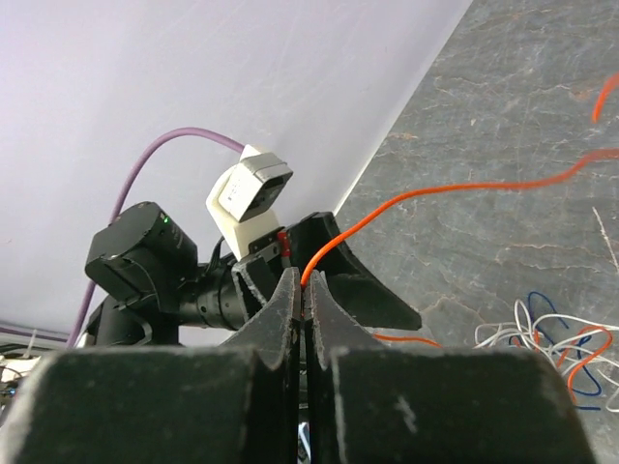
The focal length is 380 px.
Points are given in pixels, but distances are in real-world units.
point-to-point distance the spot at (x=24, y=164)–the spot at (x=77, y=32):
20.0 cm
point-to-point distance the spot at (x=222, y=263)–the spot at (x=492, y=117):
39.3 cm
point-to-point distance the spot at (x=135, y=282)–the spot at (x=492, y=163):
41.6 cm
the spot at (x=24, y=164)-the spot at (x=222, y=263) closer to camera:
the spot at (x=222, y=263)
